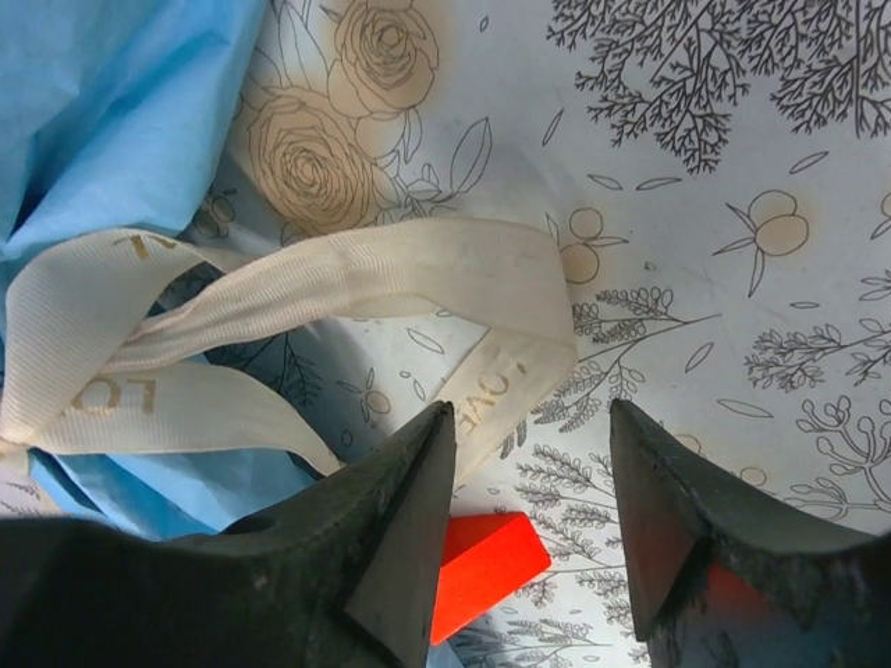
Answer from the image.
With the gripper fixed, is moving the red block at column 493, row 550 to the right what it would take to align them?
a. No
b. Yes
b
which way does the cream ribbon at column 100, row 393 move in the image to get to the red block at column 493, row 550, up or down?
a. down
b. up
a
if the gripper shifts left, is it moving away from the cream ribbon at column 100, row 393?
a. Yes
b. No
b
